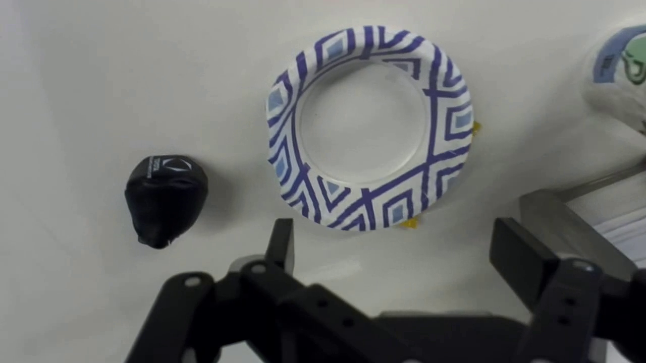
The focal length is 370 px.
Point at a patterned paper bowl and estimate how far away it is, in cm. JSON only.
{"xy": [357, 189], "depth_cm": 30.9}
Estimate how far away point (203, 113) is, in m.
0.275
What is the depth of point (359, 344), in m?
0.076
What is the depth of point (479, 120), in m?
0.295
